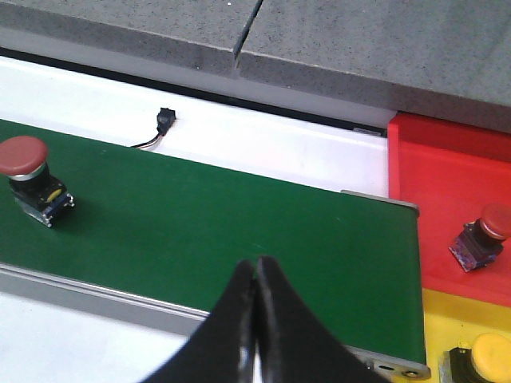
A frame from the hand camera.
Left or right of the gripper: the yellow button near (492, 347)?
Right, that's it.
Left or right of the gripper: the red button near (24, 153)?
Left, that's it.
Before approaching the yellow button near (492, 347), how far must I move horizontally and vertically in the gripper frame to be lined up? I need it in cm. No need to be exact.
Shift 18 cm right and 15 cm down.
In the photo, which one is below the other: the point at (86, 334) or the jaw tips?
The point at (86, 334) appears below the jaw tips in the photo.
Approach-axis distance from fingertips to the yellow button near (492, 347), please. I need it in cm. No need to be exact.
14 cm from the fingertips.
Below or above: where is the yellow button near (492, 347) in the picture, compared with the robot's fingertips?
In the picture, the yellow button near (492, 347) is below the robot's fingertips.
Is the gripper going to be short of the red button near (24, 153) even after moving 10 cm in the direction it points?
Yes.
